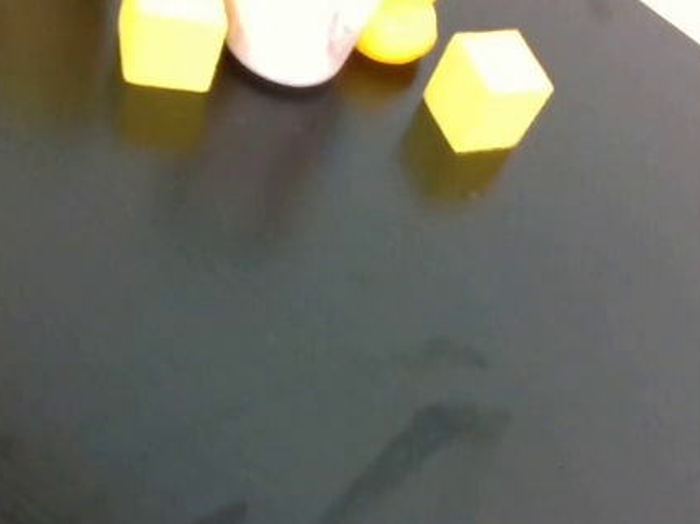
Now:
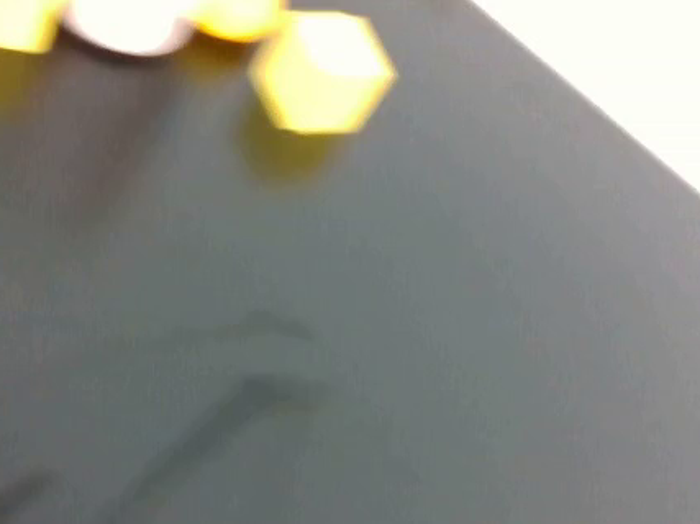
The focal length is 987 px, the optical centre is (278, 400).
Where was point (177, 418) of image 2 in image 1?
[365, 447]
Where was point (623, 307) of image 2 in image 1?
out of view
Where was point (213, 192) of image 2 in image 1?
[395, 220]
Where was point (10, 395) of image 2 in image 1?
[213, 428]
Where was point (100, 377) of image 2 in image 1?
[293, 409]
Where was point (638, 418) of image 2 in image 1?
out of view
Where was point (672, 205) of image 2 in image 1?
out of view
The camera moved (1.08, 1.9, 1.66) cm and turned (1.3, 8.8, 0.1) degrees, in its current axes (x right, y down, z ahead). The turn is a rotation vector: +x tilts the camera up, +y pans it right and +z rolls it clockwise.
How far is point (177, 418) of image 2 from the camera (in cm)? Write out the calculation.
In image 1: (365, 447)
Lens distortion: small
Without the rotation = (365, 447) rotated by (-1.3, -8.8, -0.1) degrees = (213, 469)
Parallax in y = 469 - 418 = 51 px
Pixels from centre = 469 - 400 = 69 px
Depth = (focal length × move down - pixels from centre × move ahead) / parallax = (987 × 1.9 - 69 × 1.66) / 51 = (1875.3 - 114.54) / 51 = 1760.76 / 51 = 34.5 cm
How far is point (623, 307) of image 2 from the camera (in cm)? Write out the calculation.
In image 1: out of view, so can't triangulate
Estimated depth ≈ 50.0 cm
